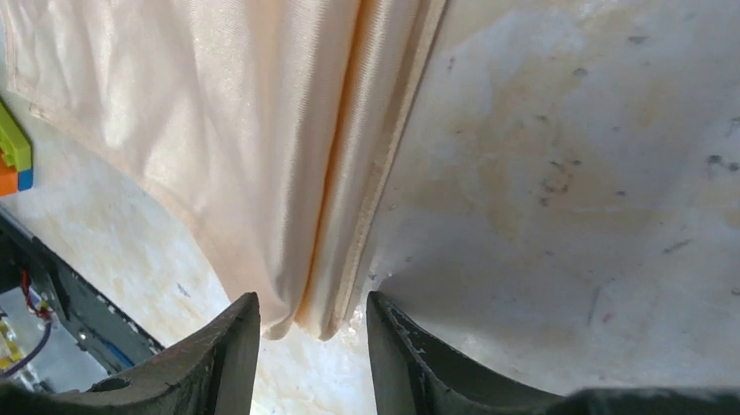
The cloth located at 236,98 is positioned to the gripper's left.
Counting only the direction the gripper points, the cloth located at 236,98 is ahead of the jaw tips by 48 mm.
